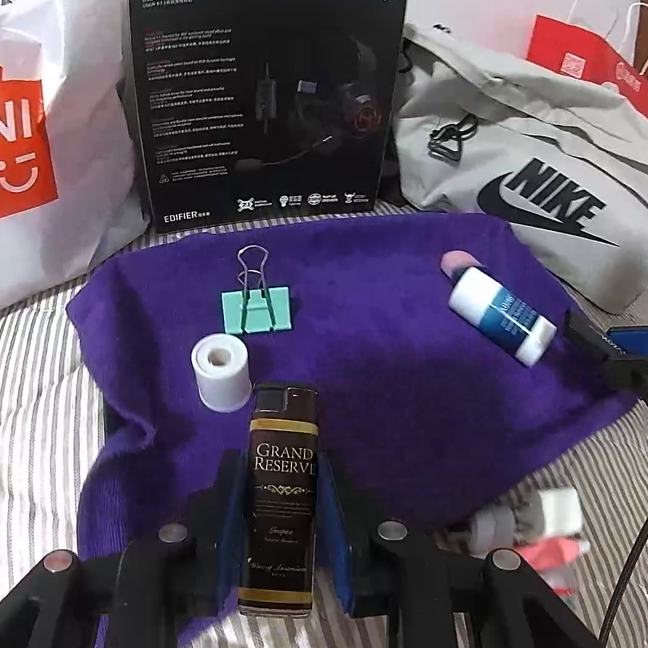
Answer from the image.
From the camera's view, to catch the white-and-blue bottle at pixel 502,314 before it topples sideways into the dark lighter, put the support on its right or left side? left
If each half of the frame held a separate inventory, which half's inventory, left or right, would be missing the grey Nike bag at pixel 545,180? left
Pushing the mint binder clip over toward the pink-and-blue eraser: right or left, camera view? right
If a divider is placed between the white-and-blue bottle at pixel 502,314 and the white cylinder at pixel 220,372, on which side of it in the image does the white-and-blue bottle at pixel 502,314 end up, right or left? right
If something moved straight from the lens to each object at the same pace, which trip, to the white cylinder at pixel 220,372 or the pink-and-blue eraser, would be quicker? the white cylinder
